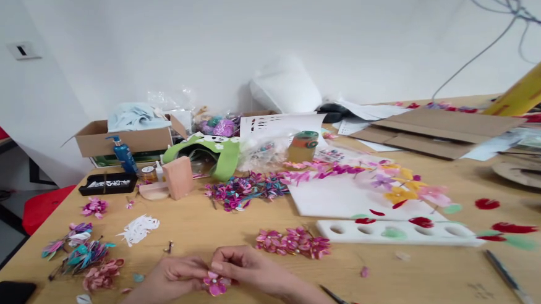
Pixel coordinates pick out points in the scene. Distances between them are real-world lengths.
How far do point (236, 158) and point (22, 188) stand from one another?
232.2 cm

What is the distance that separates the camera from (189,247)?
0.355 meters

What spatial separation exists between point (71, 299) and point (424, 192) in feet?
2.499

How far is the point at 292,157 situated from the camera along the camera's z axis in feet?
2.185

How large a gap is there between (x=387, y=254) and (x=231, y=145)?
0.470m

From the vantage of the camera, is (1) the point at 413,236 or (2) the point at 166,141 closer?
(1) the point at 413,236

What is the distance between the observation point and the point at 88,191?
0.423 meters

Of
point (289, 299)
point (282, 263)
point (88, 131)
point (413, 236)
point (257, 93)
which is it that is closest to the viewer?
point (289, 299)

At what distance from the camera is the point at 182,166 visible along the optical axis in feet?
1.438

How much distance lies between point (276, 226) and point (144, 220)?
31.4 centimetres

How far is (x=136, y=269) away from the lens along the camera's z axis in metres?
0.281

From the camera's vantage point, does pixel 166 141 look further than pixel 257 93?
No

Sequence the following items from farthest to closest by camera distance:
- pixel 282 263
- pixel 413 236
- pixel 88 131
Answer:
1. pixel 88 131
2. pixel 413 236
3. pixel 282 263

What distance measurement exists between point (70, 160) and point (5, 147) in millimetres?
382

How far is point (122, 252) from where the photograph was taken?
30.3 centimetres

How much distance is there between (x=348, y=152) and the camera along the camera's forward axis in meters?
0.826

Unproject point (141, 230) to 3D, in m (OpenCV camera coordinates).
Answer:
(-0.283, 0.242, 0.362)

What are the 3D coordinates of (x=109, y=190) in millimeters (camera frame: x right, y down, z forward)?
(-455, 145, 438)

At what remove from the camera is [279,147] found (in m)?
0.673

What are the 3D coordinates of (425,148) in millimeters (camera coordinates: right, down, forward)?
(465, -4, 898)

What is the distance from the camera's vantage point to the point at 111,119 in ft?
1.943

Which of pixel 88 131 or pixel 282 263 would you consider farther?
pixel 88 131

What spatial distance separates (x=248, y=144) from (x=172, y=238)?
40.7cm
